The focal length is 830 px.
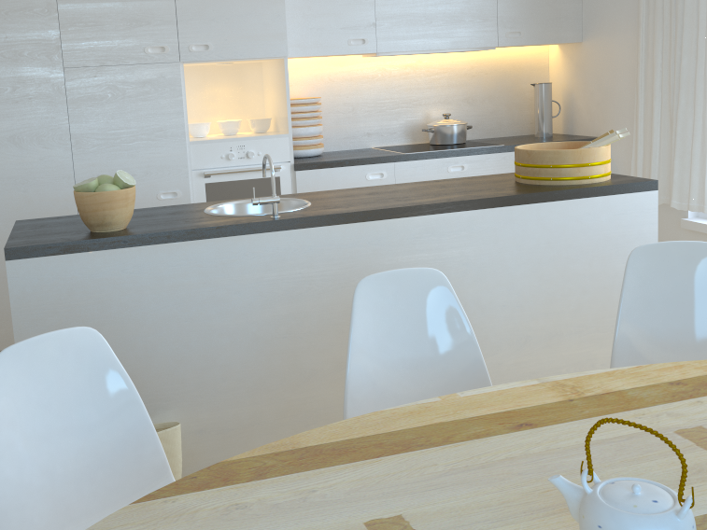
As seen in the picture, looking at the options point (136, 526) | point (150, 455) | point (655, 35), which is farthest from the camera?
point (655, 35)

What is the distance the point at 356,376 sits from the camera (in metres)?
2.15

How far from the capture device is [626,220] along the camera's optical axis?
3.25m

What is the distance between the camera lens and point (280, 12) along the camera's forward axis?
14.5 ft

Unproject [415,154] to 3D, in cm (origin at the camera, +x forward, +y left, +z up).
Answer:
(485, -36, 65)

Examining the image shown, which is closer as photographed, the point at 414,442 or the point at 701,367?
the point at 414,442

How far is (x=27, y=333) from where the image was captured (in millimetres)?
2595

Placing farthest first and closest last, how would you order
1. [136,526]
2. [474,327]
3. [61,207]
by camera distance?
[61,207] > [474,327] > [136,526]

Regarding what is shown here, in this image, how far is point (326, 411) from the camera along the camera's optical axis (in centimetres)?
299

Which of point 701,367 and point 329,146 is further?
point 329,146

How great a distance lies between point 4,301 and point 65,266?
75.2 inches

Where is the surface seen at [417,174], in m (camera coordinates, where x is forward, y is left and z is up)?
(4.88, -0.37, 0.53)

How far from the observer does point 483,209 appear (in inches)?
120

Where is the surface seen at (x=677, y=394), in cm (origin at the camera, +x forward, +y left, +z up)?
(177, -67, -26)

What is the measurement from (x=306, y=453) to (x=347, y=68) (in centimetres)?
400

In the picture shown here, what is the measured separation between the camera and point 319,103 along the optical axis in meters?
4.97

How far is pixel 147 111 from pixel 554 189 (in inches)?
88.4

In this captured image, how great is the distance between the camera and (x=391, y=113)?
17.6 feet

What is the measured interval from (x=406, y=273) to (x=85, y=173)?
2.61 metres

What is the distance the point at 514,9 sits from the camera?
510 centimetres

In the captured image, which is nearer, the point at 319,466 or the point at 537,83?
the point at 319,466

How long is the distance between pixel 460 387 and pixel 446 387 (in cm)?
4

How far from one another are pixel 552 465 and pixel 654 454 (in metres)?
0.18
